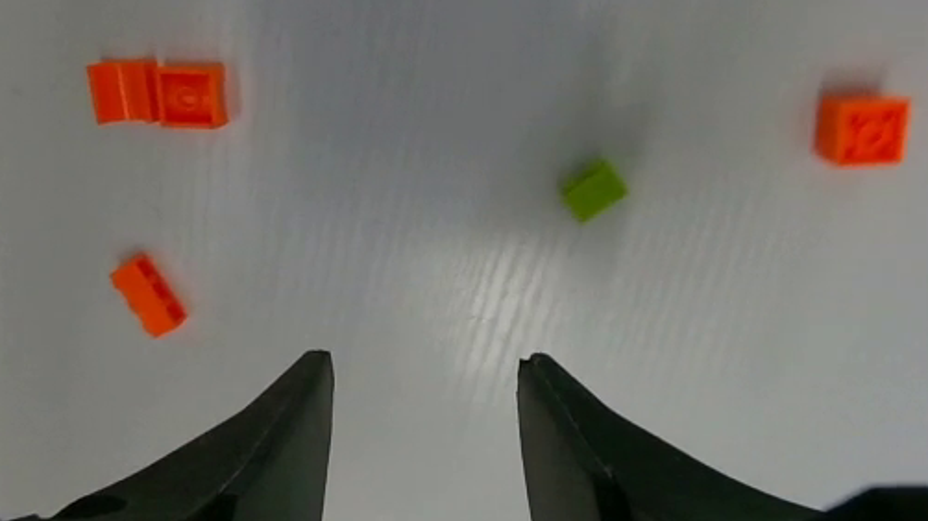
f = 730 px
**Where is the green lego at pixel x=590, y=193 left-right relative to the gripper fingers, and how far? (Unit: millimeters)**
right 44 millimeters

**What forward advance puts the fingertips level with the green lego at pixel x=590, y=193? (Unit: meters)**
0.059 meters

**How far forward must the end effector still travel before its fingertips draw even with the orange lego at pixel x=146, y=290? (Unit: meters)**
0.054 meters

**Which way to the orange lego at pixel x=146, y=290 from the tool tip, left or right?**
left

